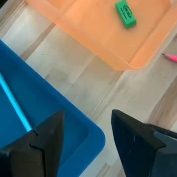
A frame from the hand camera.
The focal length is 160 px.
[INFO] wrist frame vert delta from the gripper's centerline to the green eraser near (126, 14) (inches): up: 3.4
[INFO] L/R offset from the jaws to the green eraser near (126, 14) (inches): right: 3.0
[INFO] the light-blue stick near (14, 100) distance (gripper tips) (inches): 7.4
[INFO] approach-axis distance from the gripper tips to the green eraser near (126, 14) (inches): 8.2
